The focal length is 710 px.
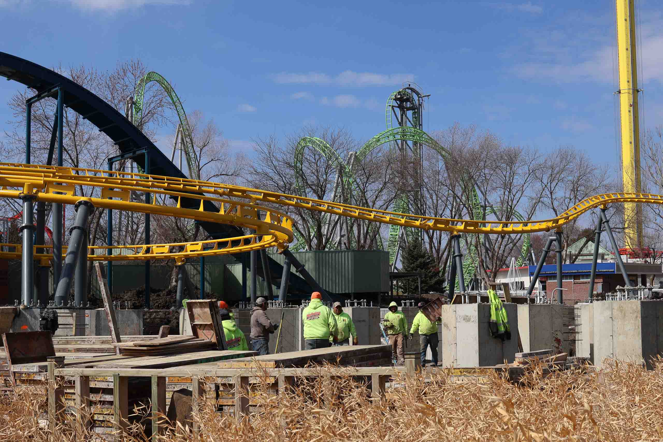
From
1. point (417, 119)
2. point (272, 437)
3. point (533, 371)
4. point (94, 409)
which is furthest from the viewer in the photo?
point (417, 119)

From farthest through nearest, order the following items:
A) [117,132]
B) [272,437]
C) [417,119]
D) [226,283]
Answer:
[417,119] → [226,283] → [117,132] → [272,437]

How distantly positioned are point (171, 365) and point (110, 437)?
100cm

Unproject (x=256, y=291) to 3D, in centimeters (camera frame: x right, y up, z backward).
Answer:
(-306, -286, -2875)

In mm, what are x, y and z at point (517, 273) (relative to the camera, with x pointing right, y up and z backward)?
(14124, -3971, -53750)

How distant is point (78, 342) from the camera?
36.8 feet

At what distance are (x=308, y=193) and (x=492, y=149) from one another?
463 inches

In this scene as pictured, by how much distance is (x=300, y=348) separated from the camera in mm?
16234

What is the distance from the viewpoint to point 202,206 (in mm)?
20109

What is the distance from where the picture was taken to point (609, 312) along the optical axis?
16328 mm

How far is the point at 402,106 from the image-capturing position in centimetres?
5397

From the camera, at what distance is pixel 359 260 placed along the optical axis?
3666cm

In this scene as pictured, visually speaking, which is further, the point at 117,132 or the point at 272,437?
the point at 117,132

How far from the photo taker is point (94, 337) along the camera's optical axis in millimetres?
12172

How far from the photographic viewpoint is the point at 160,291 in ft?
121

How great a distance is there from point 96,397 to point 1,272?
28.4 meters

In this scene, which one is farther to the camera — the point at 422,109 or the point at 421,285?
the point at 422,109

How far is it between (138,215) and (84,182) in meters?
28.0

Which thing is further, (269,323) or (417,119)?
(417,119)

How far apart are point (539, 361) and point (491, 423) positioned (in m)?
2.46

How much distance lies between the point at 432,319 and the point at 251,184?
100 feet

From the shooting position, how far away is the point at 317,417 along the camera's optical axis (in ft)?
14.3

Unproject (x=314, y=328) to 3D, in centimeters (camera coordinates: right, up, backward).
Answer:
(-25, -164, -1077)
